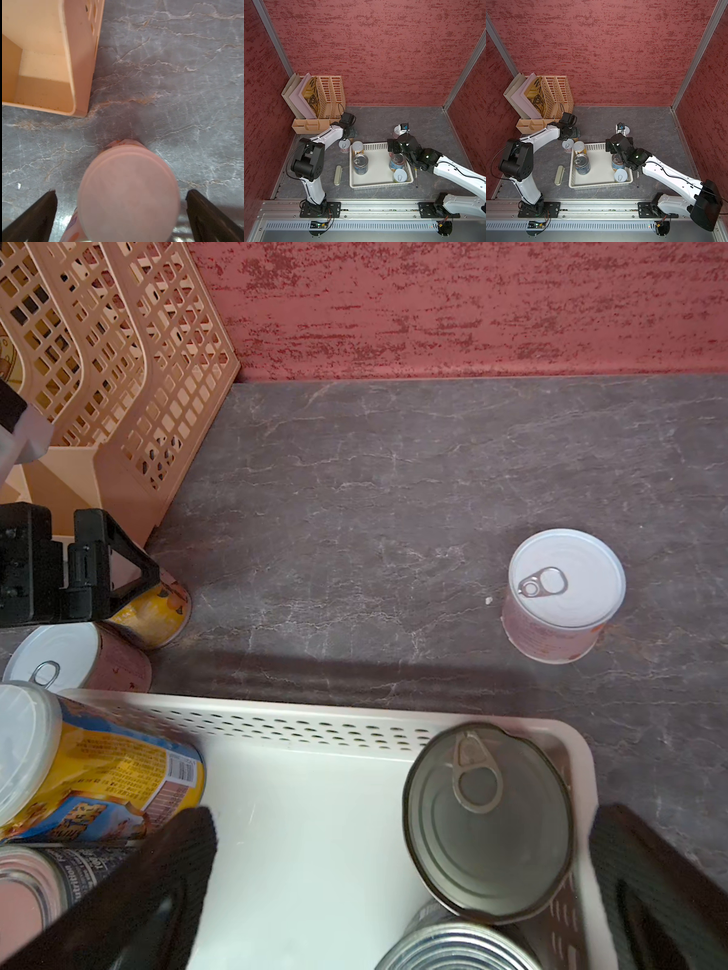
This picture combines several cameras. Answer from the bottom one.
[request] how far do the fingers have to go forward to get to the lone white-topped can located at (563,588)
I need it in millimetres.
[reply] 191 mm
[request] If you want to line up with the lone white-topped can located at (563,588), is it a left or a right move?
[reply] right
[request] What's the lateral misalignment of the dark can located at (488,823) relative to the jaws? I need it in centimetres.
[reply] 3.9 cm to the right
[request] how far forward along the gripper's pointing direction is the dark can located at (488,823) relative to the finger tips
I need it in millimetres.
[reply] 57 mm
